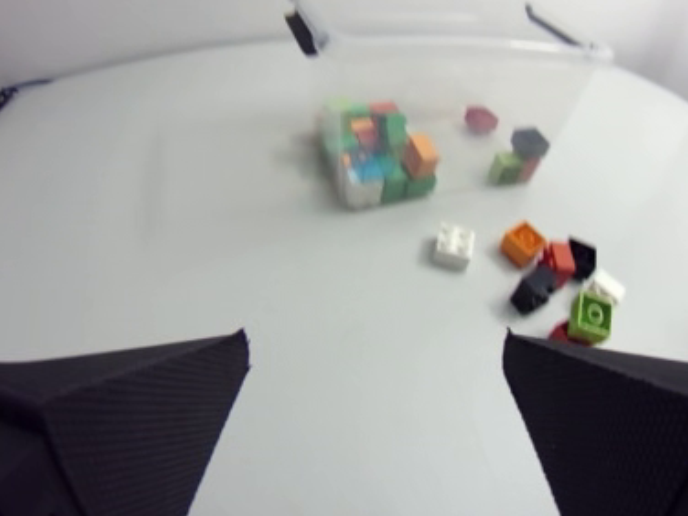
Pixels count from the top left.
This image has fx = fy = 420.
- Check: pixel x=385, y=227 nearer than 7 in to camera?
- No
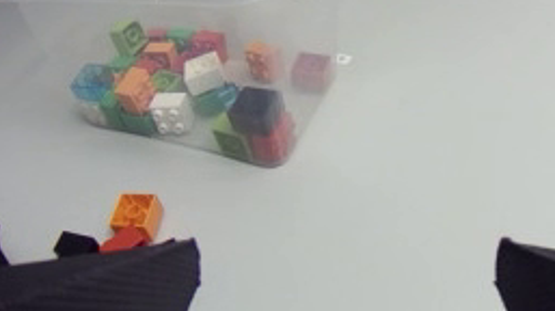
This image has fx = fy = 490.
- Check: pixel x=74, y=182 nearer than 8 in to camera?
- No
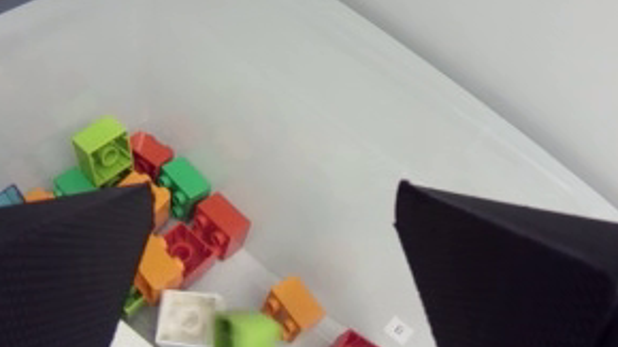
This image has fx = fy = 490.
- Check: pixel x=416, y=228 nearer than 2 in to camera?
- No
